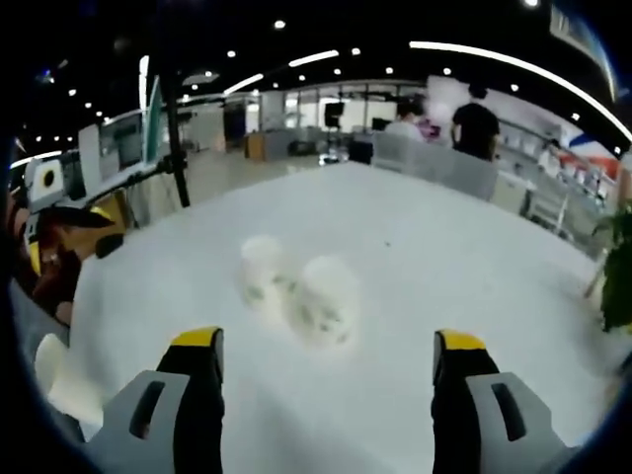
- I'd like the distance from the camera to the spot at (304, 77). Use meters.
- 4.428 m
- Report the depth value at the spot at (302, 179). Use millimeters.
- 706 mm
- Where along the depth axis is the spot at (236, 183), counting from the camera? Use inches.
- 131.3 in
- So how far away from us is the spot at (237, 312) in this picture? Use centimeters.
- 22.5 cm
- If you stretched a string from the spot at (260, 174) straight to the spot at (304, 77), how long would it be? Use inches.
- 129.9 in
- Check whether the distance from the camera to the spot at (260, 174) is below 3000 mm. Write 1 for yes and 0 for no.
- 0
